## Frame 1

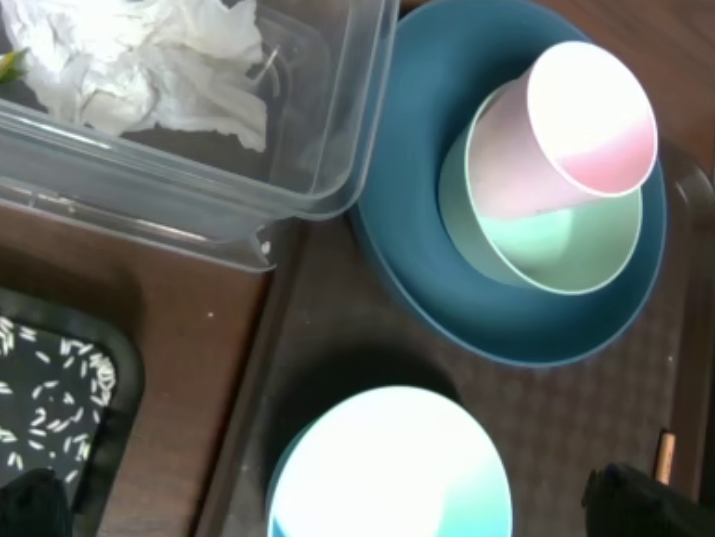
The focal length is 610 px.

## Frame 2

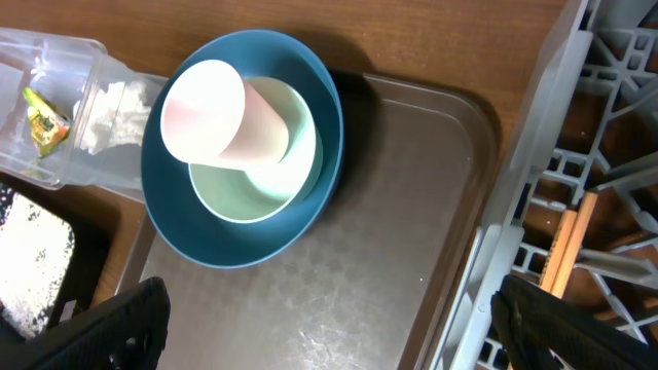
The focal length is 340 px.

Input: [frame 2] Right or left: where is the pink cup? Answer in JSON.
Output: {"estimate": "left"}
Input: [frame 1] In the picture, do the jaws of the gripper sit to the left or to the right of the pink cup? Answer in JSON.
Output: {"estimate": "left"}
